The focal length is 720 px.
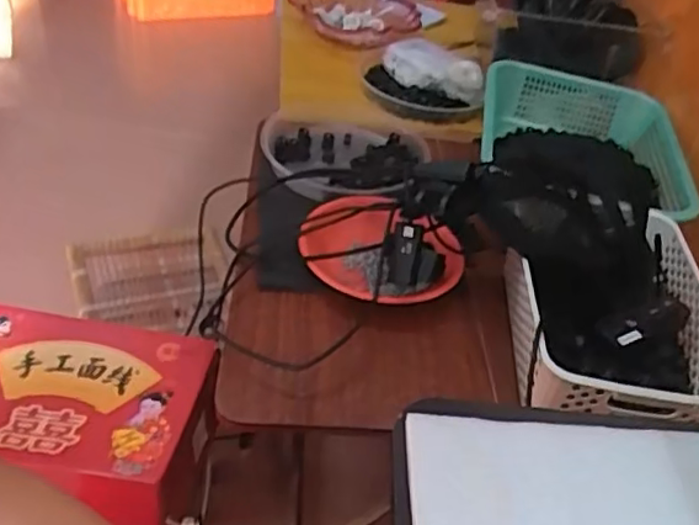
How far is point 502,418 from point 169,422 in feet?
1.43

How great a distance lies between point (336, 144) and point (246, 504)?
574 mm

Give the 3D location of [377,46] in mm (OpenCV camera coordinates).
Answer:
(51, -391, 1303)

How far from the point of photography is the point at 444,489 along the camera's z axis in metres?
0.41

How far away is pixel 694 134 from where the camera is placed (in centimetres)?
113.8

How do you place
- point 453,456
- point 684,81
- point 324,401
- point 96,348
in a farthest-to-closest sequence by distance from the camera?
point 684,81
point 96,348
point 324,401
point 453,456

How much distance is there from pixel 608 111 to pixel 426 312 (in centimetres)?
62.0

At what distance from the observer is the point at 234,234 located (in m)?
0.88

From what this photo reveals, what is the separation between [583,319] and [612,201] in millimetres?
223

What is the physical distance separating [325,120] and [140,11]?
1.55 metres

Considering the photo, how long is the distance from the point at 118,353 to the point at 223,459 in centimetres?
39.2

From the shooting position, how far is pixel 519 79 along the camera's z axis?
1209 millimetres

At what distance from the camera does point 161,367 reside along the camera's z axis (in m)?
0.83

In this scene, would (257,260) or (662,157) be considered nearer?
(257,260)

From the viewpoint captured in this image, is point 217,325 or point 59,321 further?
point 59,321

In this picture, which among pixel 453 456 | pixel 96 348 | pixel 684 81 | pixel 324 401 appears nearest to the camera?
pixel 453 456

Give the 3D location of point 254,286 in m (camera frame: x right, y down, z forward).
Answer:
(-0.107, 0.027, 0.828)

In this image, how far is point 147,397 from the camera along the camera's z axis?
0.79m

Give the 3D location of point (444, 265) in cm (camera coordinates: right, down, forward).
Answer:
(11.1, 0.4, 83.1)

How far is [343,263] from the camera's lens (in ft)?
2.79

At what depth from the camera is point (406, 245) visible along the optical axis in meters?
0.79

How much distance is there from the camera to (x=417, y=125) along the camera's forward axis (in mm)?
1161
